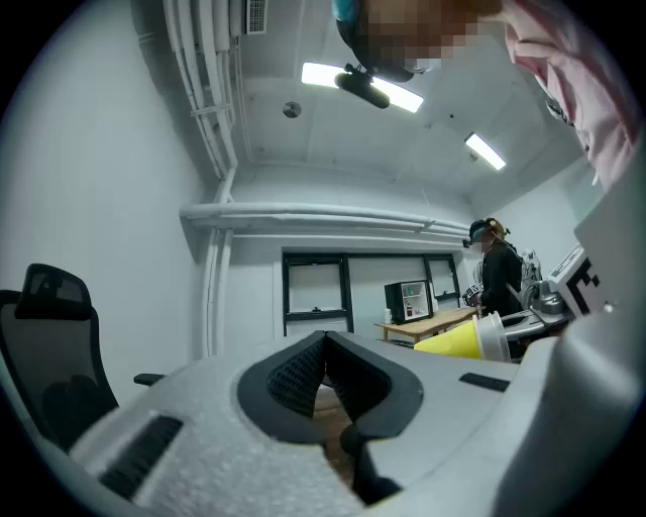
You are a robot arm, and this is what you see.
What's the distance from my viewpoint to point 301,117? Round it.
~160 cm
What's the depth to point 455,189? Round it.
~280 cm
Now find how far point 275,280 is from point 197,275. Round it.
~102 cm
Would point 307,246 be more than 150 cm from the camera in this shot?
Yes
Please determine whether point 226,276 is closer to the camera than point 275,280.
Yes
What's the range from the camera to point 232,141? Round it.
~164 cm
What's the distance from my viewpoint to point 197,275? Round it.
~160 cm
